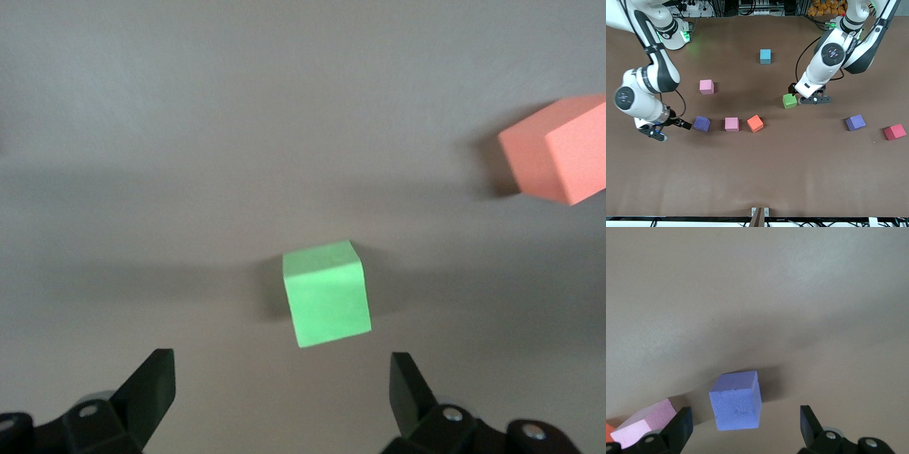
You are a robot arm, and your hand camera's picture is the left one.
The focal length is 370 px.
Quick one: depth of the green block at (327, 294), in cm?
28.1 cm.
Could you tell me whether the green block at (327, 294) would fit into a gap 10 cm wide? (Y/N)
Y.
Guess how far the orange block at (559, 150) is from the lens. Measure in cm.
25.1 cm.
